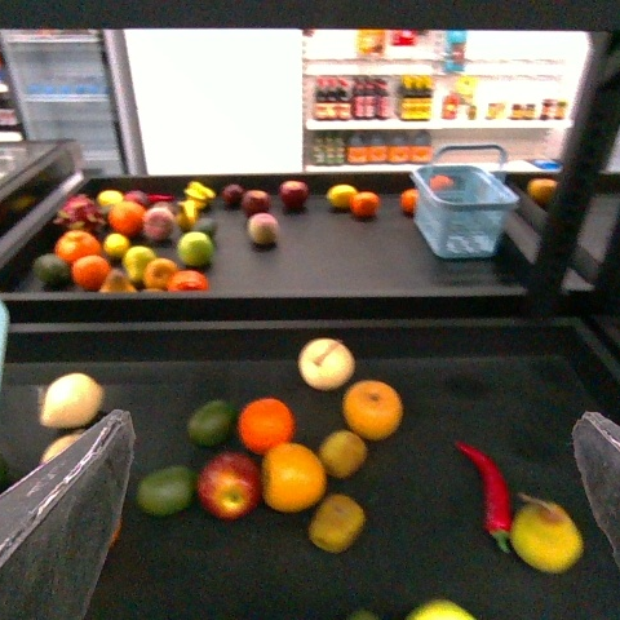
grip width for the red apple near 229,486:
8.4 centimetres
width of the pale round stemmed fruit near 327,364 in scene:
10.0 centimetres
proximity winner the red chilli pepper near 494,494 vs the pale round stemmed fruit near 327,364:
the red chilli pepper
